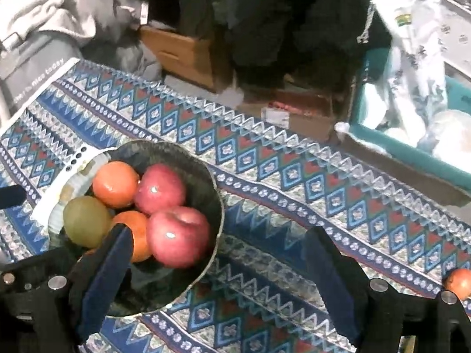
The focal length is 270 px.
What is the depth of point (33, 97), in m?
0.510
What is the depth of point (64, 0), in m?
0.509
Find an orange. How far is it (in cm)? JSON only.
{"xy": [115, 181], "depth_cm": 34.0}
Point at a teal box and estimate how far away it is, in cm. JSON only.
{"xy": [382, 140], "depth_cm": 41.1}
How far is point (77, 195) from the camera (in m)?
0.381
